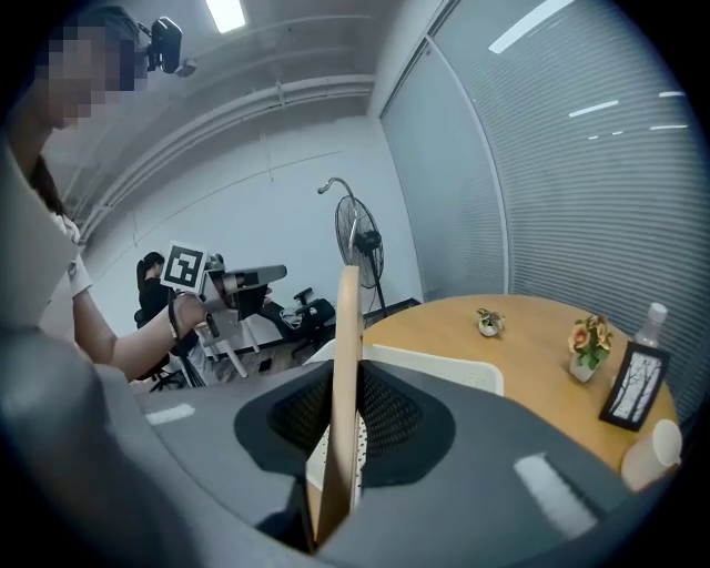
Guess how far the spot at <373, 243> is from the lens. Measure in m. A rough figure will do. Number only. 1.28
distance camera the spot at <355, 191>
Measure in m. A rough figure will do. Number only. 1.72
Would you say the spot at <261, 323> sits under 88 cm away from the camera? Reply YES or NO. NO
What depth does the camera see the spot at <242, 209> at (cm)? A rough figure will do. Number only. 164
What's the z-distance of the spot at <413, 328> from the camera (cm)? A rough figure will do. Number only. 58
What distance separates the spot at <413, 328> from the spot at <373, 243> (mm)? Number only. 843
